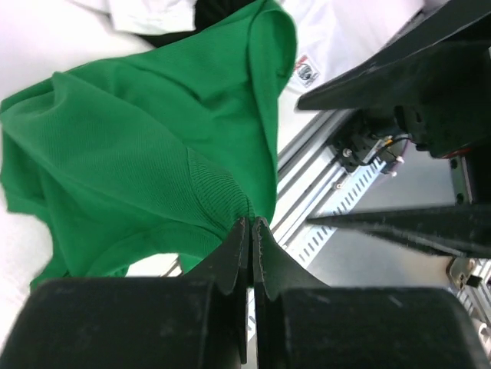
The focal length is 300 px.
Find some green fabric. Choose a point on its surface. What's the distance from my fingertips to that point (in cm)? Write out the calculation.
Where the fingertips would meet: pixel (251, 223), depth ≈ 14.9 cm
Green fabric: pixel (139, 154), depth ≈ 19.6 cm
Ahead = object depth - fingertip depth = 19.6 - 14.9 = 4.7 cm
Right of the fingertips ≈ -7.3 cm
Down from the fingertips ≈ -3.9 cm
Distance = √(ahead² + right² + down²) = √(4.7² + (-7.3)² + (-3.9)²) = 9.5 cm
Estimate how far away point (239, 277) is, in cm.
7.5
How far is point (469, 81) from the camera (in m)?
0.15
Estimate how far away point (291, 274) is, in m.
0.08
